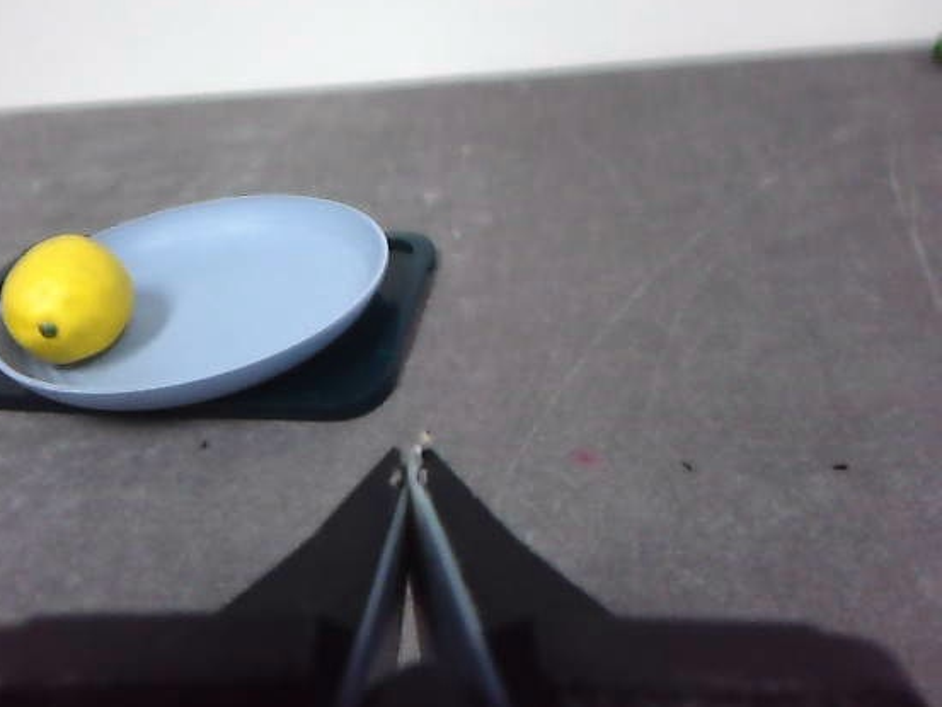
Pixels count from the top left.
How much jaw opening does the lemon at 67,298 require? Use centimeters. I'd put it at 6.1 cm.
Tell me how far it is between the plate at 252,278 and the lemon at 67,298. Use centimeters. The distance is about 10.4 cm.
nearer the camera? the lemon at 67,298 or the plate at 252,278 The lemon, by the look of it.
